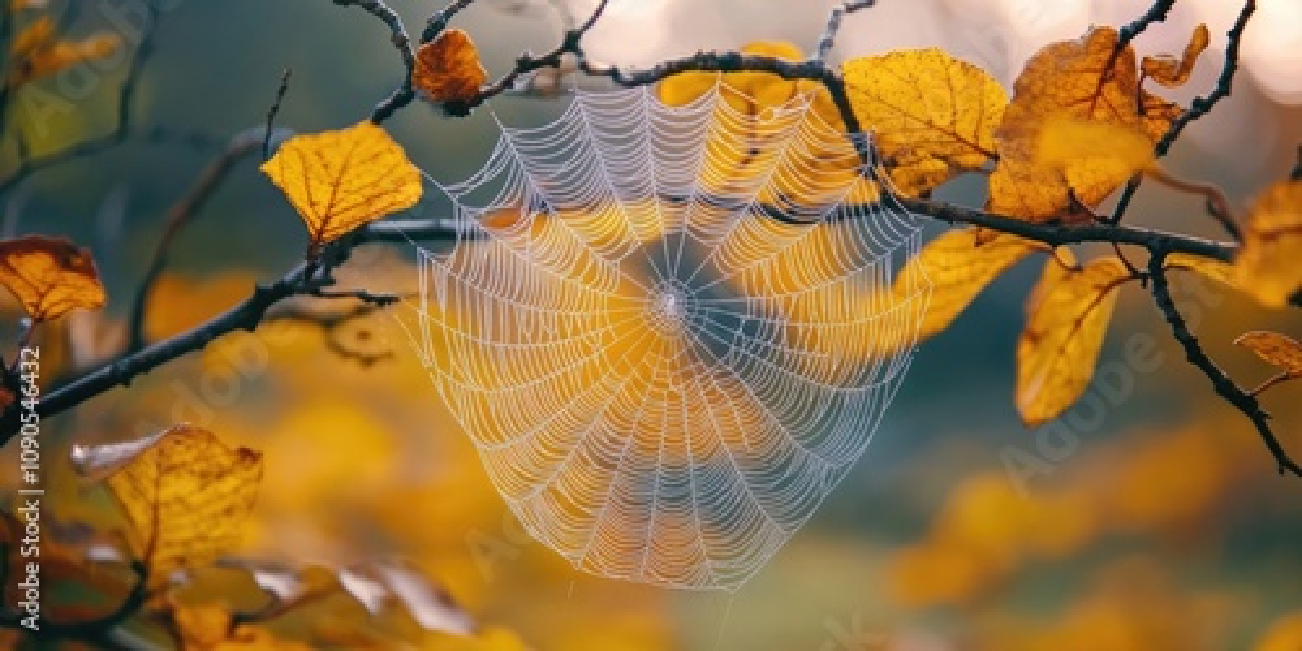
The z-distance from the camera to the thin twig near (1074, 230) is seven hundred sixty-eight millimetres.
The distance separating the thin twig near (1074, 230) and the brown dried leaf near (1068, 105) is roughly forty-eight millimetres.
Depth comparison of the spot at (983, 97) and the spot at (1287, 240): the farther is the spot at (983, 97).
The spot at (298, 154) sits seven hundred fifty millimetres from the camera.
Looking through the camera, the brown dried leaf near (1068, 105) is about seven hundred sixty-eight millimetres away.
From the viewpoint of this photo, the spot at (1071, 191) is seven hundred seventy millimetres away.
The vector from the spot at (1287, 240) to the spot at (983, 97) has a length of one hundred eighty-one millimetres.
The 3D distance between the spot at (298, 154) and the spot at (1071, 191) comes to two hundred ninety-six millimetres.
